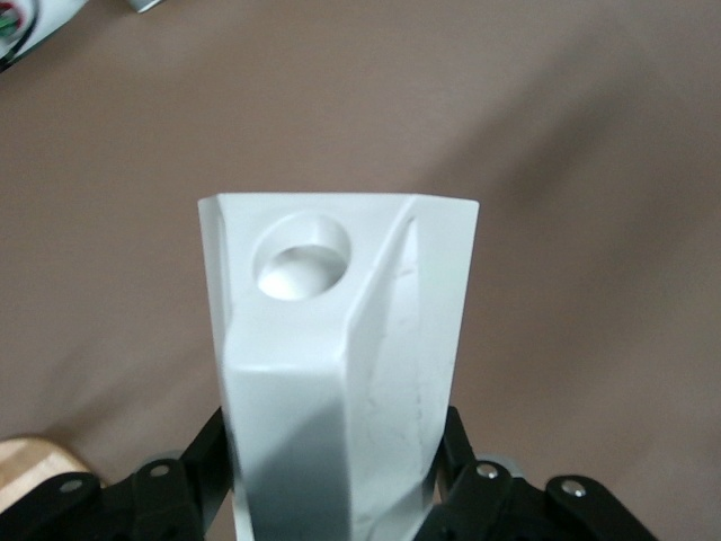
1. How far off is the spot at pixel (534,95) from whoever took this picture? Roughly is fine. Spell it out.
fifty-six centimetres
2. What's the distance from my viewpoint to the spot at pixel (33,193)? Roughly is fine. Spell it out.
forty-seven centimetres
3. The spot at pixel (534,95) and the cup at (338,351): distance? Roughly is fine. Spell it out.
fifty-seven centimetres
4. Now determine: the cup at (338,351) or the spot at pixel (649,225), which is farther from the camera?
the spot at pixel (649,225)
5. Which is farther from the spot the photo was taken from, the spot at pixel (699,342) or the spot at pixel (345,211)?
the spot at pixel (699,342)
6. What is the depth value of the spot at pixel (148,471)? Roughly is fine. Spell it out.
eleven centimetres
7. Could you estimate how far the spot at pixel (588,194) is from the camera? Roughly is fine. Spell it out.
fifty-seven centimetres
